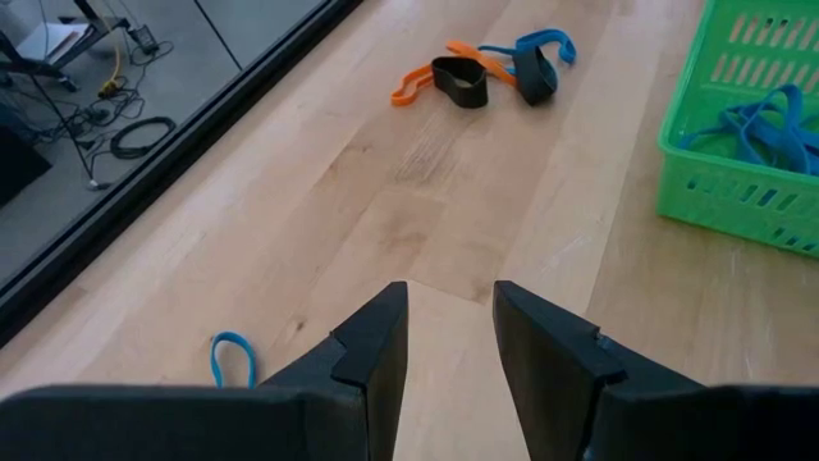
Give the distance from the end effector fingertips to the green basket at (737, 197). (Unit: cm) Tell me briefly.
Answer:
Around 16.3 centimetres, I'd say.
